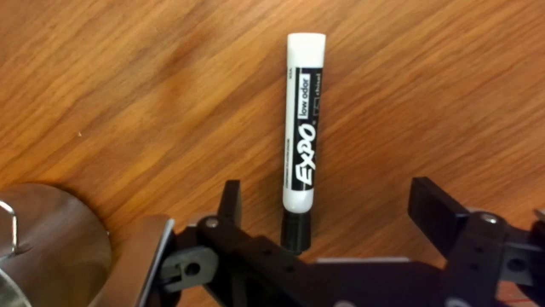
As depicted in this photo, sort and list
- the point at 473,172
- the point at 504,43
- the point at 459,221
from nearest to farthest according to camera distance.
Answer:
the point at 459,221 → the point at 504,43 → the point at 473,172

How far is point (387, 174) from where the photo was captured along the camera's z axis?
7.04 inches

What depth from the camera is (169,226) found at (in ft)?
0.360

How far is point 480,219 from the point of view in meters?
0.109

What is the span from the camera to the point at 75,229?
0.178 m

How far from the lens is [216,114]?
17.5 centimetres

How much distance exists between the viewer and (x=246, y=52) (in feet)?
0.539

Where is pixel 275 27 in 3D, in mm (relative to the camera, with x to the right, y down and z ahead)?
(2, -65, 160)

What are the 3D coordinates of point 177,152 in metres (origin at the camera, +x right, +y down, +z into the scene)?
(-0.056, -0.001, 0.183)

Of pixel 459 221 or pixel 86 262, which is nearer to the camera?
pixel 459 221

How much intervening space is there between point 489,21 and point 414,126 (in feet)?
0.197

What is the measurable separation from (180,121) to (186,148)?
16mm

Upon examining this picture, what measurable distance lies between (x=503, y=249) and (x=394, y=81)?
9.8cm

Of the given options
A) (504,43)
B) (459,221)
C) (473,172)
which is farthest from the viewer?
(473,172)

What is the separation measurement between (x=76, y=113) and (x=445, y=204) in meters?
0.195

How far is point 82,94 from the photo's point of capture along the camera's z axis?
0.581 ft

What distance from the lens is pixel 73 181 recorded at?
0.633 feet

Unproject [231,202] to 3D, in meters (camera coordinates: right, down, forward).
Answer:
(-0.017, 0.021, 0.133)

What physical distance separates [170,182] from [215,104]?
5.6 cm

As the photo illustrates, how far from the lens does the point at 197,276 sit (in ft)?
0.351

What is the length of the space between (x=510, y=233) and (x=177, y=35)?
16.9 centimetres

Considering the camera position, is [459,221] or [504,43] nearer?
[459,221]

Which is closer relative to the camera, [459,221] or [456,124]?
[459,221]
